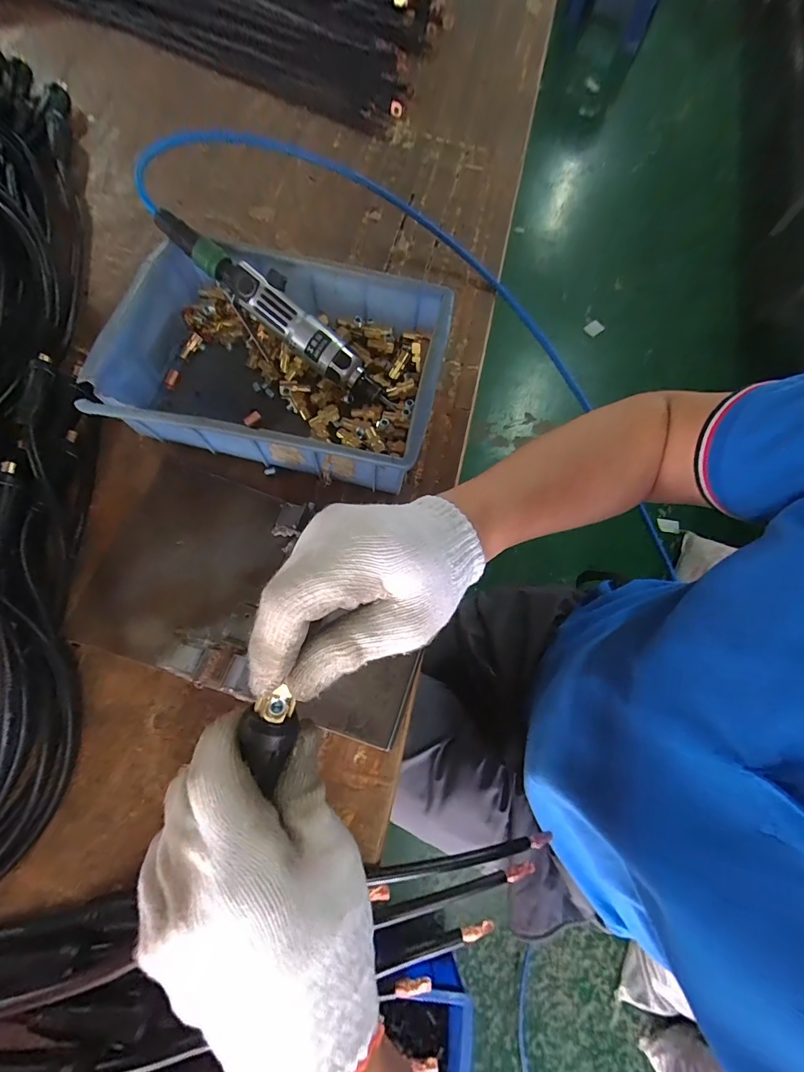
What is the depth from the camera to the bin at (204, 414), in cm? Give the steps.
Edge pixels: (105, 324), (435, 397)
True span across the line of sight ~ 33.3 cm
Span in pixels = sqrt((435 - 105)**2 + (397 - 324)**2) = 338 px
Focal length ~ 420 px
Distance from the camera = focal length * true span / span in pixels = 420 * 33.3 / 338 = 41.4 cm
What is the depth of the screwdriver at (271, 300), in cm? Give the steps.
Edge pixels: (157, 213), (394, 407)
True span across the line of sight ~ 30.0 cm
Span in pixels = sqrt((394 - 157)**2 + (407 - 213)**2) = 306 px
Distance from the camera = focal length * true span / span in pixels = 420 * 30.0 / 306 = 41.2 cm
